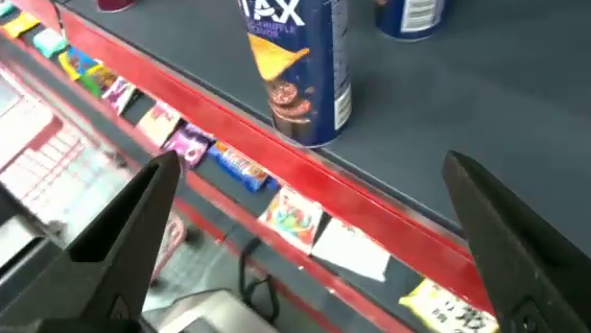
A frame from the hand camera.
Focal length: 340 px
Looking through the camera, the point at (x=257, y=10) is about 18.3cm away.
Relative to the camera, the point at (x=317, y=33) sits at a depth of 19.4cm.
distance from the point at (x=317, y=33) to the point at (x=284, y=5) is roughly 2.7cm
